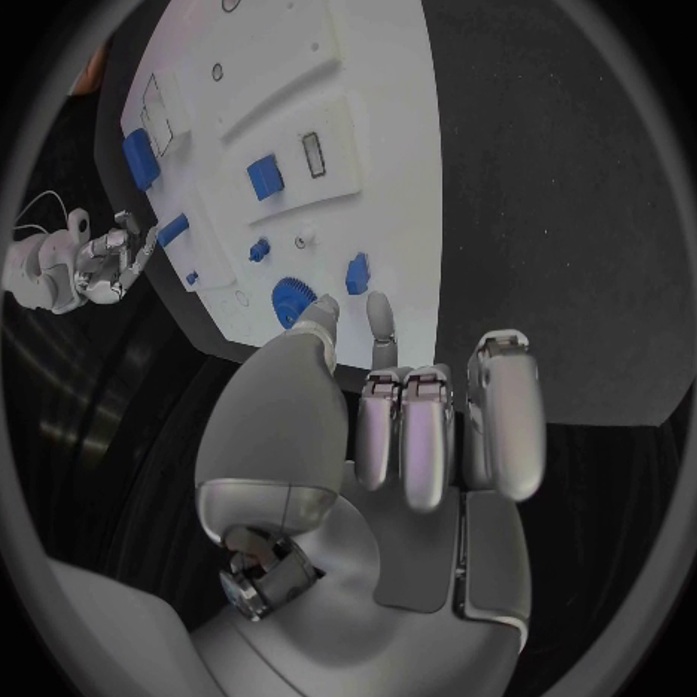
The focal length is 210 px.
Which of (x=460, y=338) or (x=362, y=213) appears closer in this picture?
(x=362, y=213)

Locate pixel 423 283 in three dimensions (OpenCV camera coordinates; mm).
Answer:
(57, -40, 145)

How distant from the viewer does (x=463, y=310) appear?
14.6 centimetres

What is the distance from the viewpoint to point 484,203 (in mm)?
95

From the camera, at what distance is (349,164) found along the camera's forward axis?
0.104m

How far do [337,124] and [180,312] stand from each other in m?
0.517

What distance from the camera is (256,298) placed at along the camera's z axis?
23.7 cm

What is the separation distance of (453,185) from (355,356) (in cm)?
16.8

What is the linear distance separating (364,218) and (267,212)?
0.080 meters

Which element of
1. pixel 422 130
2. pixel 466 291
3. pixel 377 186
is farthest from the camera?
pixel 466 291

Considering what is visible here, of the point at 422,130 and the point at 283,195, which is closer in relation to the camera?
the point at 422,130

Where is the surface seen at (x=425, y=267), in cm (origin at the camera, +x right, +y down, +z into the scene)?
(5.6, -4.7, 13.6)

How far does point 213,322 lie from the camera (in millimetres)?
347

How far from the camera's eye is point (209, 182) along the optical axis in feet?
0.482

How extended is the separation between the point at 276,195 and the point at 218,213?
0.305 ft

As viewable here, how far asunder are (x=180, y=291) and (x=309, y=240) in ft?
1.218

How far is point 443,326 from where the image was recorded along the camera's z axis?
0.163m

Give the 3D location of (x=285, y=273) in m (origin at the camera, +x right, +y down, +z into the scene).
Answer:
(-0.064, -0.061, 0.191)

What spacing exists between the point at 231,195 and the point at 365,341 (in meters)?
0.172

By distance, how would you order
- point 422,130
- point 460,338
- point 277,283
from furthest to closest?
point 277,283, point 460,338, point 422,130

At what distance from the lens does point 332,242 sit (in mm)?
151

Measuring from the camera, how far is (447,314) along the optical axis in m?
0.154

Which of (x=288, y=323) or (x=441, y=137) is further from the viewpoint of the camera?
(x=288, y=323)
